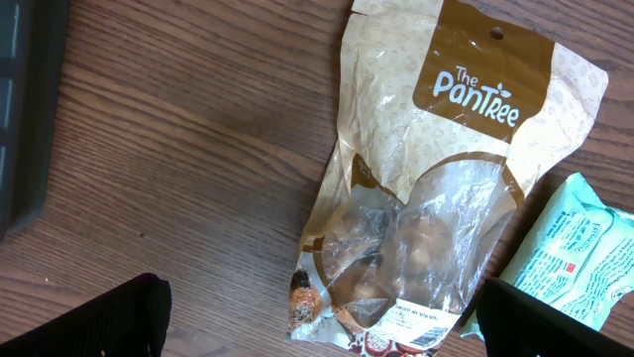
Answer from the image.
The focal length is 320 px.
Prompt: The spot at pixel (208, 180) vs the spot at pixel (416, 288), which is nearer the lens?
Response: spot at pixel (416, 288)

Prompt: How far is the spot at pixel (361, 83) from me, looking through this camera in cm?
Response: 16.7

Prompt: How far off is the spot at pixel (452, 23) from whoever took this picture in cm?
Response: 16.3

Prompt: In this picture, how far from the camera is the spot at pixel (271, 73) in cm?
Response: 20.1

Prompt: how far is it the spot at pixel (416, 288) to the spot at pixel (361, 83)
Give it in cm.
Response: 11.8

